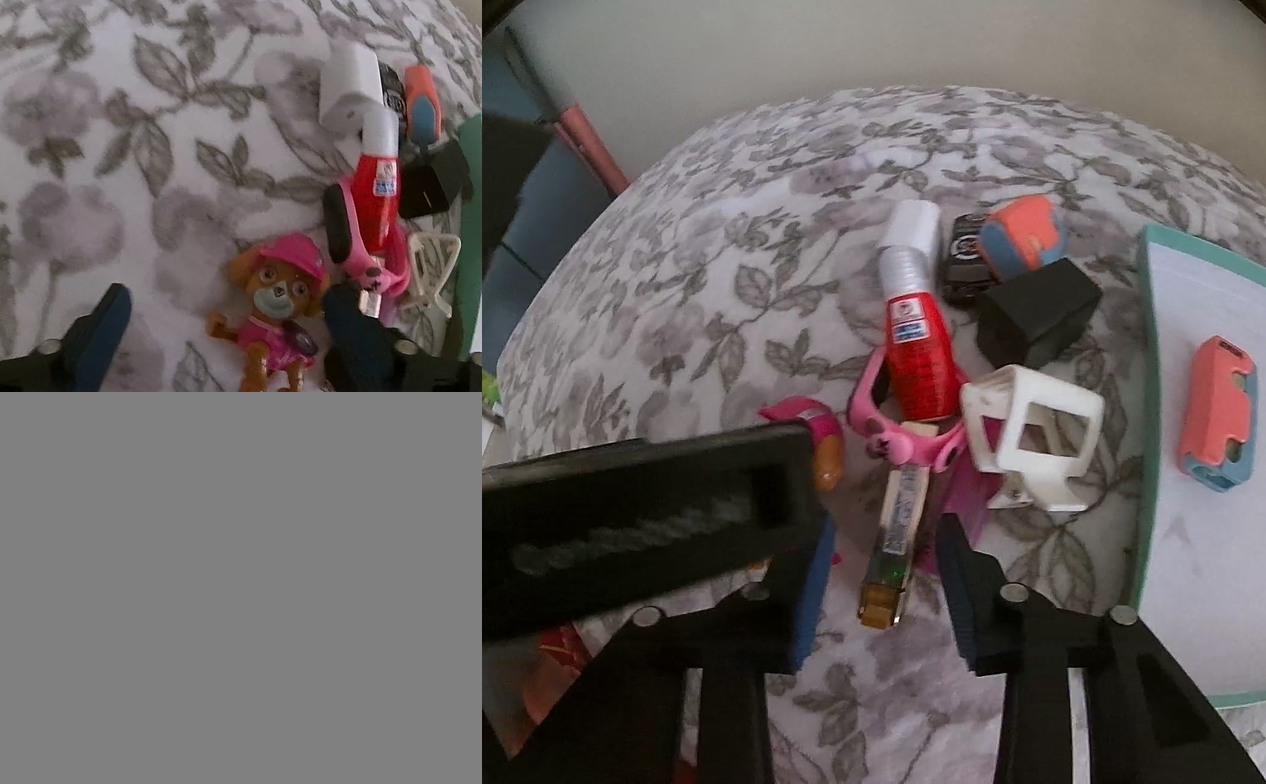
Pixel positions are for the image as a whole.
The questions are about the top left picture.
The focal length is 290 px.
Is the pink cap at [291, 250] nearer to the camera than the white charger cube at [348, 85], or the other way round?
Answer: The pink cap.
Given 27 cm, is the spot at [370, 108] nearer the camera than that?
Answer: Yes.
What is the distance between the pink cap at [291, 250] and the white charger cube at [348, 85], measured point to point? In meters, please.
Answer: 0.092 m.
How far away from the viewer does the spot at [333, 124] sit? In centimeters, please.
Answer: 16.9 cm.
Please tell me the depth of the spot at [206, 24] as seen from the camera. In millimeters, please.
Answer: 179 mm.
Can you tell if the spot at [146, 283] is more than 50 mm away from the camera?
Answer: Yes.
